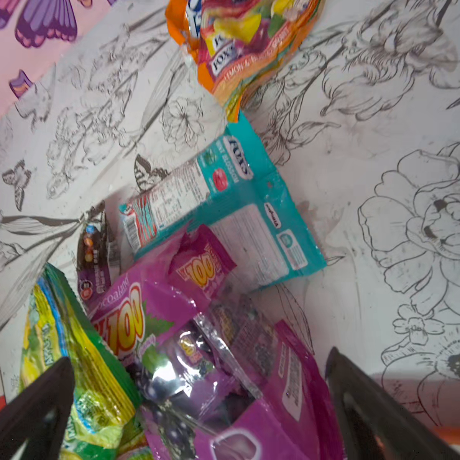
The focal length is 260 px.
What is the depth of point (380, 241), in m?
0.188
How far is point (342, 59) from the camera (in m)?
0.223
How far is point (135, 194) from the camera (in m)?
0.301
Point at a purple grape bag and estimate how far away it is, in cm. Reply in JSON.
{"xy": [217, 358], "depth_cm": 13.9}
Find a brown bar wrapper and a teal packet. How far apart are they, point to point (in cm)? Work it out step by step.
Brown bar wrapper: pixel (92, 255), depth ≈ 27.7 cm
Teal packet: pixel (236, 206), depth ≈ 20.5 cm
Gap across the image ≈ 15.0 cm
Depth gap = 27.7 - 20.5 = 7.2 cm
Total distance = sqrt(gap across the image^2 + depth gap^2) = sqrt(15.0^2 + 7.2^2) = 16.6 cm
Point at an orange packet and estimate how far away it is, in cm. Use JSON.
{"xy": [240, 48], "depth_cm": 21.2}
